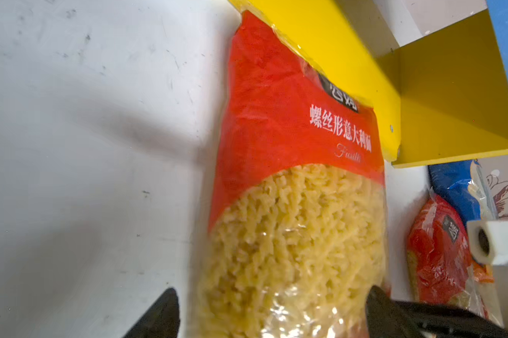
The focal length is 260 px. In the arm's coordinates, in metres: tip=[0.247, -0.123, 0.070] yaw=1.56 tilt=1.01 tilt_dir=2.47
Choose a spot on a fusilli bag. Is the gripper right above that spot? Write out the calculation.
Fusilli bag: pixel (287, 228)
Where the gripper would land: (200, 281)
Error right in the picture ≈ 0.035 m
Error up in the picture ≈ 0.023 m
Picture right, in the arm's axes = (cos(yaw), sin(yaw)) = (cos(1.56), sin(1.56)) = (0.011, 1.000)
Picture up, in the arm's axes = (-sin(yaw), cos(yaw)) = (-1.000, 0.011)
Move = error right × picture right + error up × picture up = 0.035 × (0.011, 1.000) + 0.023 × (-1.000, 0.011) = (-0.023, 0.035) m
Target = tip + move = (0.247, -0.123) + (-0.023, 0.035) = (0.224, -0.088) m
Distance to move = √((-0.023)² + 0.035²) = 0.042 m
Lined up (within 0.02 m)? 0.042 ≥ 0.02, so no
